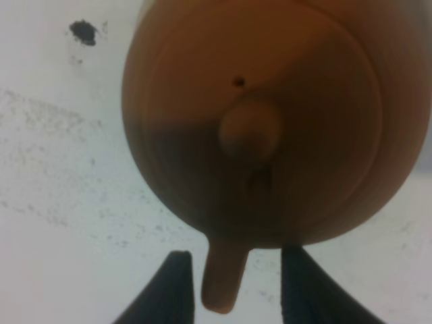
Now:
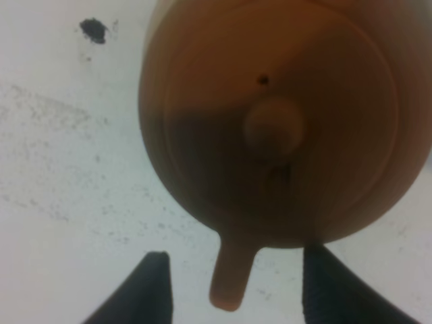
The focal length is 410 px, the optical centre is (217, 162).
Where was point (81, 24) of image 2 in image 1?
[71, 27]
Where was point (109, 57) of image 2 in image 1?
[99, 59]
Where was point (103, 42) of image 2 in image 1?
[93, 43]
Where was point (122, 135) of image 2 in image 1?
[116, 137]
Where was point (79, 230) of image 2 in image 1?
[78, 234]
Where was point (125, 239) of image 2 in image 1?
[123, 242]
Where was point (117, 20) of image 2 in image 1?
[106, 21]
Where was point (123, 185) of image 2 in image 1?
[119, 188]
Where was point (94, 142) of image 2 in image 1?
[88, 145]
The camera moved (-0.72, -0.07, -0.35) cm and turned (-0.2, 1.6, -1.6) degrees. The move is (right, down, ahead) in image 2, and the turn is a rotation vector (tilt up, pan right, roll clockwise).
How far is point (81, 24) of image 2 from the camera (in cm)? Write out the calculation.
Same point in image 1: (71, 27)
Lens distortion: small
With the camera's turn undone = (71, 27) rotated by (0.2, -1.6, 1.6) degrees = (62, 20)
Shift in x = 62 - 81 = -19 px
Pixels from centre = 62 - 217 = -155 px
Depth = (focal length * move right - pixels from centre * move ahead) / shift = (410 * (-0.72) - (-155) * (-0.35)) / (-19) = (-295.2 - 54.25) / (-19) = -349.45 / (-19) = 18.4 cm
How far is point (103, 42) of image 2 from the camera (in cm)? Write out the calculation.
Same point in image 1: (93, 43)
Lens distortion: small
With the camera's turn undone = (93, 43) rotated by (0.2, -1.6, 1.6) degrees = (84, 37)
Shift in x = 84 - 103 = -19 px
Pixels from centre = 84 - 217 = -133 px
Depth = (focal length * move right - pixels from centre * move ahead) / shift = (410 * (-0.72) - (-133) * (-0.35)) / (-19) = (-295.2 - 46.55) / (-19) = -341.75 / (-19) = 18.0 cm
